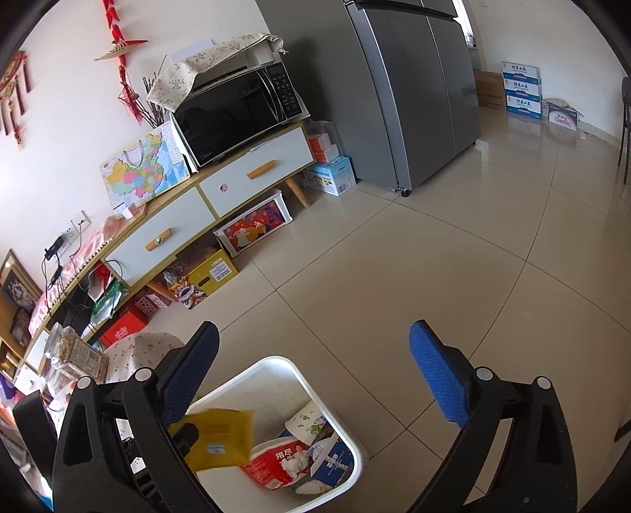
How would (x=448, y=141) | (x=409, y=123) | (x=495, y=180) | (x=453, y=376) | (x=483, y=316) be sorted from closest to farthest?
(x=453, y=376), (x=483, y=316), (x=409, y=123), (x=495, y=180), (x=448, y=141)

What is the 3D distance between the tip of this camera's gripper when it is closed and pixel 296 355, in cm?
53.4

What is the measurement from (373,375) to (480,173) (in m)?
1.016

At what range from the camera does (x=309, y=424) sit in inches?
14.71

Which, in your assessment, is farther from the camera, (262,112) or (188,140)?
(262,112)

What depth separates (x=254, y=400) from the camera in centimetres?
34.9

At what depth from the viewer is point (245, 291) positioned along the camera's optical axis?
0.858 metres

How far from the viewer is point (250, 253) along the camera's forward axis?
101.9 cm

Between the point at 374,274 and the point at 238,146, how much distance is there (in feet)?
2.269

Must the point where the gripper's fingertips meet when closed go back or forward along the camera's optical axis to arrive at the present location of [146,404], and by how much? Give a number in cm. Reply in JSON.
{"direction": "back", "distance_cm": 7.9}

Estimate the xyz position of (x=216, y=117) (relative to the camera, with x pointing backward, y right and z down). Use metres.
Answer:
(-0.681, -0.338, -0.477)

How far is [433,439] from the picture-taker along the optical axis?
347 millimetres

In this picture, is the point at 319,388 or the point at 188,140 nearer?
the point at 319,388

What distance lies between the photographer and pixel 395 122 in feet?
2.396

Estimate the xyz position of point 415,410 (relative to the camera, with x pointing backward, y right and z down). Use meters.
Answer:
(-0.408, 0.212, 0.324)

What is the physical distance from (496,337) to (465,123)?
43.20 inches

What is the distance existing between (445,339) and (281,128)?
0.924 metres

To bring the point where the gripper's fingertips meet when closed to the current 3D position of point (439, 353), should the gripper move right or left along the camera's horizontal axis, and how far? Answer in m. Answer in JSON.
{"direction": "right", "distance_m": 0.047}

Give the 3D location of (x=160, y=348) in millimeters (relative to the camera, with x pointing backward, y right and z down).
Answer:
(-451, -359, 209)

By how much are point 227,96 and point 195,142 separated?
0.197 meters

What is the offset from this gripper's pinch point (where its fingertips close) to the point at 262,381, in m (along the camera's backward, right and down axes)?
(-0.207, -0.084, 0.154)

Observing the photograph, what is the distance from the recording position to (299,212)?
1.130m

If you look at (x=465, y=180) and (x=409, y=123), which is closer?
(x=409, y=123)

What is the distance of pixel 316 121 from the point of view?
3.250 feet

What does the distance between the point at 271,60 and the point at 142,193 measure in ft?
2.449

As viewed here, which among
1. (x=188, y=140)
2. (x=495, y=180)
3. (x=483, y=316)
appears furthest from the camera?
(x=495, y=180)

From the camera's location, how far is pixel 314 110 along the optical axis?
100.6cm
